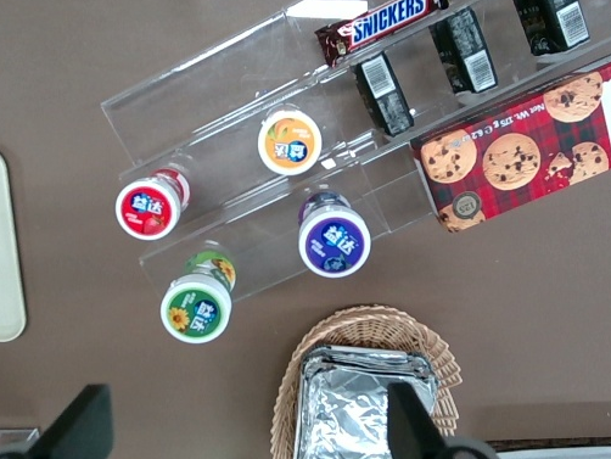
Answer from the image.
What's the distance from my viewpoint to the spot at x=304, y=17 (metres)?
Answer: Roughly 0.519 metres.
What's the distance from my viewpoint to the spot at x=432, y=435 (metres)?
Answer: Roughly 0.113 metres.
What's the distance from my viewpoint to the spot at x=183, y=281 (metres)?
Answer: Roughly 0.377 metres.
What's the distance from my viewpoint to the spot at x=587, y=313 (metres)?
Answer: Roughly 0.634 metres.
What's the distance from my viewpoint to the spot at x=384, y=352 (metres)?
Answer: Roughly 0.585 metres.
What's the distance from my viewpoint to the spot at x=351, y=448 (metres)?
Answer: Roughly 0.566 metres.
